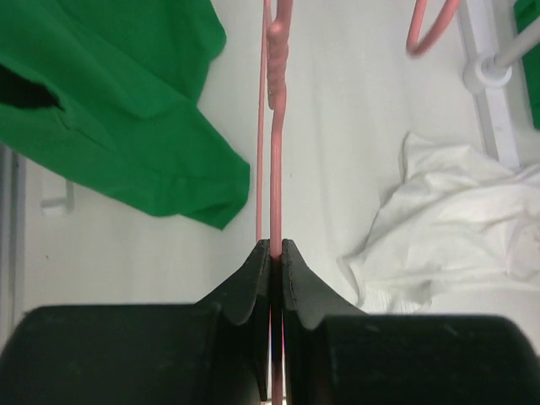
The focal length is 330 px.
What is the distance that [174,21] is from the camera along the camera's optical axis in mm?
437

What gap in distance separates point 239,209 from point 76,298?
23.3 cm

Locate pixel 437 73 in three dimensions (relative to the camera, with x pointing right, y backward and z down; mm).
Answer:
(248, -496, -196)

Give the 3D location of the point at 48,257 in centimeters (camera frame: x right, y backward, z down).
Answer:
(-29.0, -41.9, 7.0)

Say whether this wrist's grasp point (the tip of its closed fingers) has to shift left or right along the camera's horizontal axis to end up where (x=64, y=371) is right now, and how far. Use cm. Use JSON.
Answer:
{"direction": "left", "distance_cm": 2.0}

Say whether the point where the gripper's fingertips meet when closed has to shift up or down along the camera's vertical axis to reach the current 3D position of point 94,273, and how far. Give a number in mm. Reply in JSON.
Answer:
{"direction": "down", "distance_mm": 71}

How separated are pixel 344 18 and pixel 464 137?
0.839 feet

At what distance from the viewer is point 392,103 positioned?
0.484 metres

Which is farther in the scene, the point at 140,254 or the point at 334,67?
the point at 334,67

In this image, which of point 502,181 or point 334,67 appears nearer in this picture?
point 502,181

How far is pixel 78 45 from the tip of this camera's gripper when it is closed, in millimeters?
266

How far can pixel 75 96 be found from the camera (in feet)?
0.932

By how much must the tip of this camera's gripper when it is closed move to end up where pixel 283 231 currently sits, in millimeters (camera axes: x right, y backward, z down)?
(11, -304, 20)

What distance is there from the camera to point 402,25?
0.508 m

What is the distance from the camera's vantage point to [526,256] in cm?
43.8

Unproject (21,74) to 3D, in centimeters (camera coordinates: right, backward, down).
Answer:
(-15.1, -19.5, -7.7)

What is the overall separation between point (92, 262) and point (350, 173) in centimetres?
36.3

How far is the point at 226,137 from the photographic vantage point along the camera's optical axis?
18.10 inches

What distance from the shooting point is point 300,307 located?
0.074 metres

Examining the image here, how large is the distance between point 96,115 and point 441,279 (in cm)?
45.3

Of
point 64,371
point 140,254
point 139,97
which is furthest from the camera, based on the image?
point 140,254

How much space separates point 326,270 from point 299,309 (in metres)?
0.375

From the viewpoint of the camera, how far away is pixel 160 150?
0.410m

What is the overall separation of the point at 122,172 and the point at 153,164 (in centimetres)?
7.6

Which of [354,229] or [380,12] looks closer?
[354,229]

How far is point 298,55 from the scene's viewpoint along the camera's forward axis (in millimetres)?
489

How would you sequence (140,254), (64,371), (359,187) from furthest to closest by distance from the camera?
(359,187)
(140,254)
(64,371)
